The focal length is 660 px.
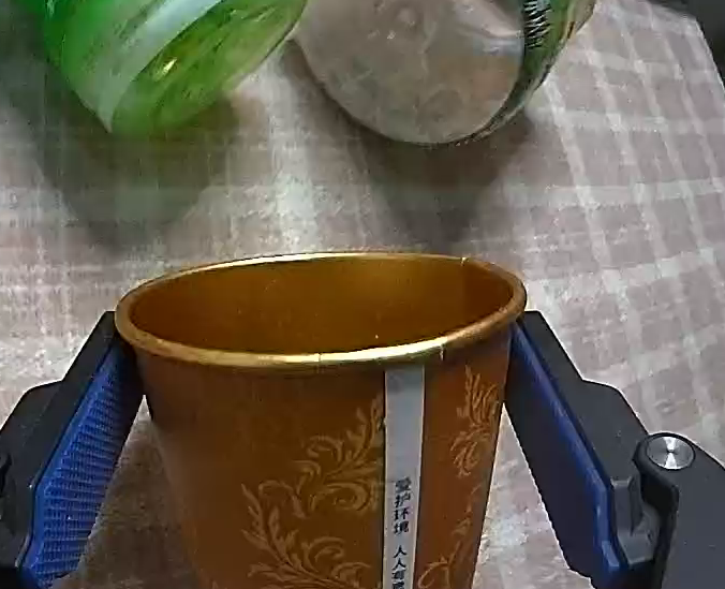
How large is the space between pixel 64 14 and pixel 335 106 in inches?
4.09

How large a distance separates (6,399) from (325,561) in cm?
8.6

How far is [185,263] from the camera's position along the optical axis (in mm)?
169

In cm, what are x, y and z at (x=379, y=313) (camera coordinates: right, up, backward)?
(0.4, -0.4, -14.1)

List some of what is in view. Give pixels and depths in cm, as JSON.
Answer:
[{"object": "cup", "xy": [326, 469], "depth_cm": 8.8}]

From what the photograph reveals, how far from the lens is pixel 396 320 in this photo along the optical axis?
141mm

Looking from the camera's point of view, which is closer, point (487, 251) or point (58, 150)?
point (58, 150)

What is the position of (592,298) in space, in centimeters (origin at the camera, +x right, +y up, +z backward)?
(9.1, -0.4, -25.3)

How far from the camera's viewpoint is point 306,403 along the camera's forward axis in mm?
85

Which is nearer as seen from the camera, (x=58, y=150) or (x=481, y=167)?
(x=58, y=150)

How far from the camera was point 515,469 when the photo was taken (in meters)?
0.207

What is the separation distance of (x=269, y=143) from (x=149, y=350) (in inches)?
4.44

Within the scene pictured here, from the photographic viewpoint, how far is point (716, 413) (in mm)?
282

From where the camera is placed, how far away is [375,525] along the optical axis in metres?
0.092

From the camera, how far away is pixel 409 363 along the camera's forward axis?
0.280ft

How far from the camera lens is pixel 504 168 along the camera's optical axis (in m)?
0.248

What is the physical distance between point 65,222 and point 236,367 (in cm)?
9.3

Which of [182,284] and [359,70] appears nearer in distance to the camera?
[182,284]
